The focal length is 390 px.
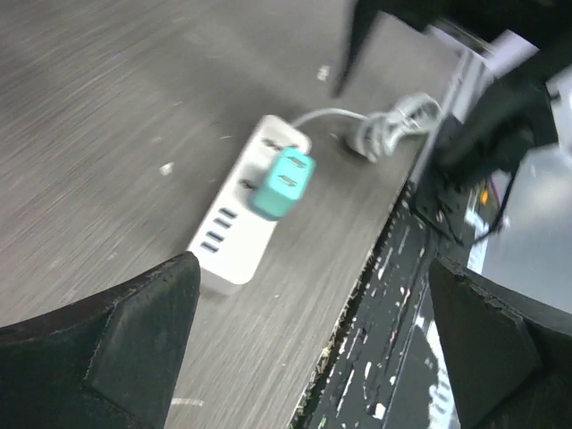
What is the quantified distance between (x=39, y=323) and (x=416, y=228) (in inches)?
15.25

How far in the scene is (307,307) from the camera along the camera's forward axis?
323mm

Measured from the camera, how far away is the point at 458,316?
0.11m

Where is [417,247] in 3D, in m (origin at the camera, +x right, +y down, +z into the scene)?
(0.143, 0.035, 0.407)

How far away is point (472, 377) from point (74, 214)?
0.881ft

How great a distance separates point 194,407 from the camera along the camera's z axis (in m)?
0.26

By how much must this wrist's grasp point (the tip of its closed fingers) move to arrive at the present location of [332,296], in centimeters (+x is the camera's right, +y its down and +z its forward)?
(3.0, 5.3, 18.9)

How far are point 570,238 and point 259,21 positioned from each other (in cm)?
54.3

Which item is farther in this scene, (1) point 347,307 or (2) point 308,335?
(1) point 347,307

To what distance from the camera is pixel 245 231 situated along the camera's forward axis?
29.4 cm

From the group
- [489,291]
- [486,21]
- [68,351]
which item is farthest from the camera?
[486,21]

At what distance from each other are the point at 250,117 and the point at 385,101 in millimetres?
203

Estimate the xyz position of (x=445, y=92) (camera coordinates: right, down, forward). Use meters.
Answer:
(0.243, -0.186, 0.569)

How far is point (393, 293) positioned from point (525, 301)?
0.945 feet

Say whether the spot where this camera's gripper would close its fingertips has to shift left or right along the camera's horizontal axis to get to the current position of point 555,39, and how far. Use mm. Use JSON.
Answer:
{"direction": "right", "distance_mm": 142}

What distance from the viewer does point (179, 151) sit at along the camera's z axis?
334mm

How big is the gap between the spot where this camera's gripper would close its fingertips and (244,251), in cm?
14.4

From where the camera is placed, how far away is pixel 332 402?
0.979 feet

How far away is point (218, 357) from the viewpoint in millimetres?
279

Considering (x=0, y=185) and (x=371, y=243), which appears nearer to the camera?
(x=0, y=185)

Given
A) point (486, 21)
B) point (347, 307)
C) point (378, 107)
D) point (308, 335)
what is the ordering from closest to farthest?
point (486, 21)
point (308, 335)
point (347, 307)
point (378, 107)

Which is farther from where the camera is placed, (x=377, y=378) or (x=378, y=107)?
(x=378, y=107)

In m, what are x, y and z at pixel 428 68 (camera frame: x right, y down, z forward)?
(0.219, -0.224, 0.576)

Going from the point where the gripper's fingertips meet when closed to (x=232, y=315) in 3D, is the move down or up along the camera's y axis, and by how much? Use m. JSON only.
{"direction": "down", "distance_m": 0.057}

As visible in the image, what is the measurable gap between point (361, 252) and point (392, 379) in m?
0.12

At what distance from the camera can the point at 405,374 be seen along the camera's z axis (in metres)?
0.33

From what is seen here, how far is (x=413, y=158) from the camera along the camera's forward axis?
467 mm
